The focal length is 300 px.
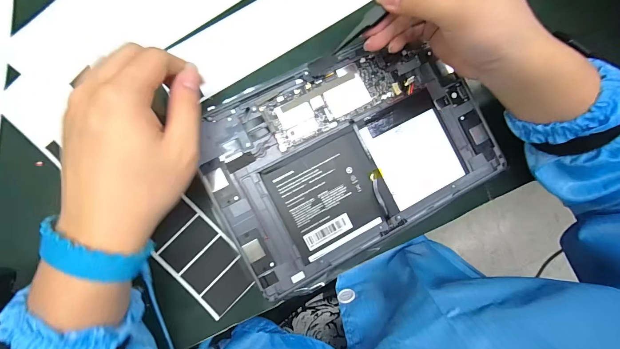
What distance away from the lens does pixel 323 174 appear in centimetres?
26.4

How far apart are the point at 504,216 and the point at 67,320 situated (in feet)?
4.144

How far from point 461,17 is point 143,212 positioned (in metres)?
0.235

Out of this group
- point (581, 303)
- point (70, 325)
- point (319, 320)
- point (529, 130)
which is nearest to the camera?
point (70, 325)

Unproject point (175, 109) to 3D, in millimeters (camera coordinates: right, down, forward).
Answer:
(-87, -42, 192)

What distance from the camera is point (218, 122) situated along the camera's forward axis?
0.830 feet

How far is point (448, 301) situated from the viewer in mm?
244

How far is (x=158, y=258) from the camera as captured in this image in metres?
0.267

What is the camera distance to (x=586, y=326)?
0.186 metres

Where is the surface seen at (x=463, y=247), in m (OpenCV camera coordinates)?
(0.562, 0.265, 1.087)

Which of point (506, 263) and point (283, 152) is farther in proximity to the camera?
point (506, 263)

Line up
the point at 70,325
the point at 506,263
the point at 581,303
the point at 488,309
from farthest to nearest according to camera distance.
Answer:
the point at 506,263
the point at 488,309
the point at 581,303
the point at 70,325

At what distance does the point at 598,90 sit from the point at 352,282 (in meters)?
0.283

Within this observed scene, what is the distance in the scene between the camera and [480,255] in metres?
1.081

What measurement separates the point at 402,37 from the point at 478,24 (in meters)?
0.063

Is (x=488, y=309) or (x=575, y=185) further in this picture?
(x=575, y=185)

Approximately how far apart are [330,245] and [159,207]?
14.2 centimetres

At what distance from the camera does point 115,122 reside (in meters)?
0.160

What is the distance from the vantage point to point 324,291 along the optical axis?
0.388 metres

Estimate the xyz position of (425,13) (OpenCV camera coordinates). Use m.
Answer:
(0.078, -0.109, 0.202)

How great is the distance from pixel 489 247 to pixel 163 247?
1161 millimetres

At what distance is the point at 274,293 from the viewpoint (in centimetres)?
25.4
